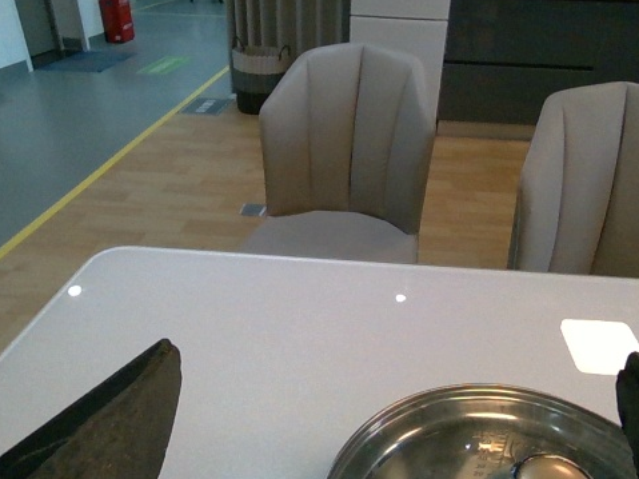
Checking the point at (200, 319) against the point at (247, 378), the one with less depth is the point at (247, 378).
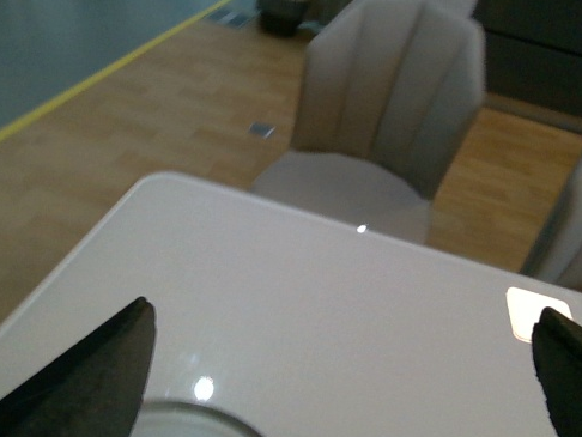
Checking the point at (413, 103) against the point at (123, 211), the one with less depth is the point at (123, 211).
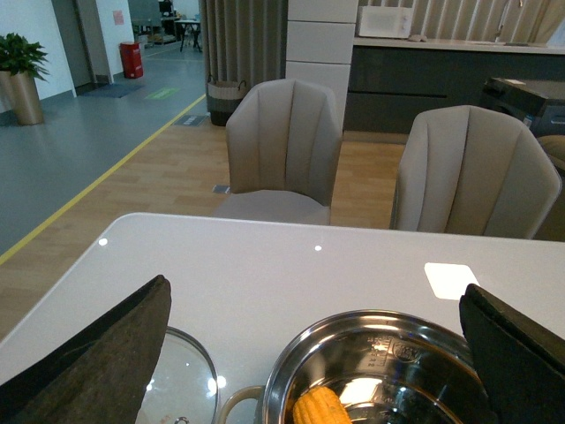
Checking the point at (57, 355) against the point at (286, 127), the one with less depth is the point at (57, 355).
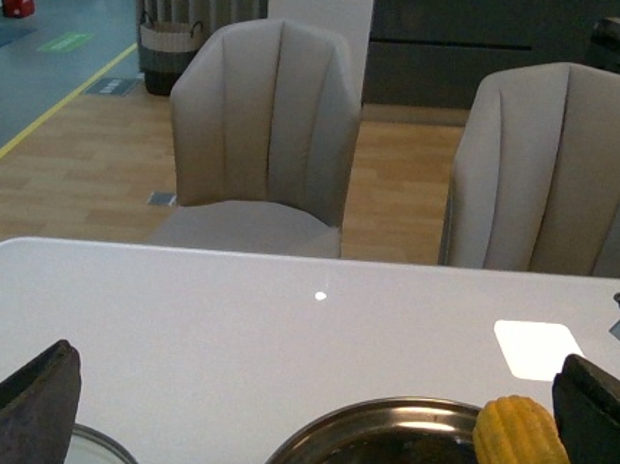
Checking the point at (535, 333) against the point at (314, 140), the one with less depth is the point at (535, 333).
